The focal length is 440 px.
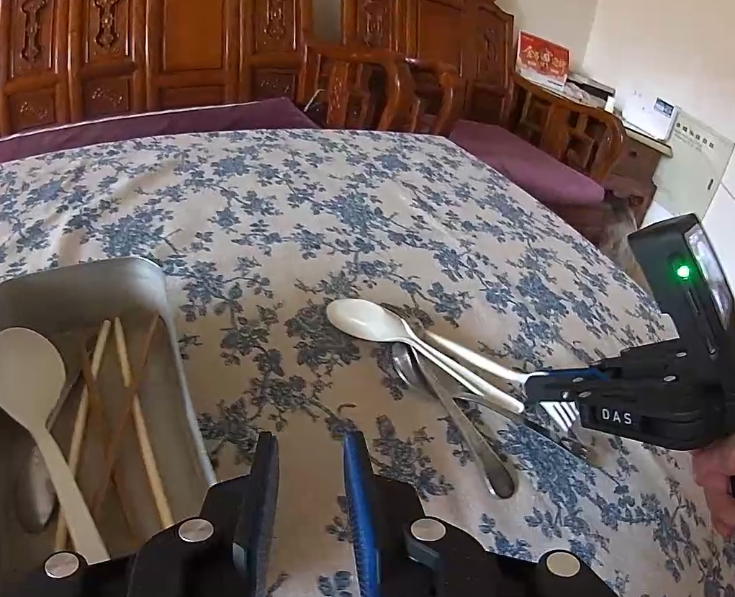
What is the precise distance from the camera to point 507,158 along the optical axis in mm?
1098

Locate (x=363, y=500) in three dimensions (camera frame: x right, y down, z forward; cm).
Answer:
(0.0, 4.3, 8.8)

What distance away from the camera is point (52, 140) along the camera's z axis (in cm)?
81.3

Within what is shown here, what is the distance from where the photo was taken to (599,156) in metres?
1.244

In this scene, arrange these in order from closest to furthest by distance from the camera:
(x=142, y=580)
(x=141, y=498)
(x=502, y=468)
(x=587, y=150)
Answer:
(x=142, y=580) → (x=141, y=498) → (x=502, y=468) → (x=587, y=150)

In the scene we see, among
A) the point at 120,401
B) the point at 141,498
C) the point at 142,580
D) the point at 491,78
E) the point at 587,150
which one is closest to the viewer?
the point at 142,580

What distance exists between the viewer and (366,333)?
30.3 centimetres

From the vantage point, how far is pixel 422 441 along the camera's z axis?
0.253 meters

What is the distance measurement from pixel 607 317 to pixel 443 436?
266mm

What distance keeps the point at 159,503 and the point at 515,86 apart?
172.7cm

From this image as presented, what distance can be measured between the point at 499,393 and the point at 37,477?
28.9 centimetres

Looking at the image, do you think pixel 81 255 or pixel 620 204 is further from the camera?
pixel 620 204

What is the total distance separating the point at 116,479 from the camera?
7.35 inches

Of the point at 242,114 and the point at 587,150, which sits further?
the point at 587,150

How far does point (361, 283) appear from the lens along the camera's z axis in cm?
36.7

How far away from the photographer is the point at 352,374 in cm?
28.3

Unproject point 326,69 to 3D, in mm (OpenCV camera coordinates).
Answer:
(-93, -620, 1079)

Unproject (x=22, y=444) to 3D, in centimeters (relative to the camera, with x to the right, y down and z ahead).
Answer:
(-19.1, 7.9, 18.2)

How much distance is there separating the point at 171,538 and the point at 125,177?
491 mm

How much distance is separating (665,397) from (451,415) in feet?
0.453

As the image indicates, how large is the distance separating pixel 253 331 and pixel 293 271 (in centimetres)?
8.0

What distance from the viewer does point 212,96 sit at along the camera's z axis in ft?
3.666

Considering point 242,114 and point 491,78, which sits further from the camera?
point 491,78
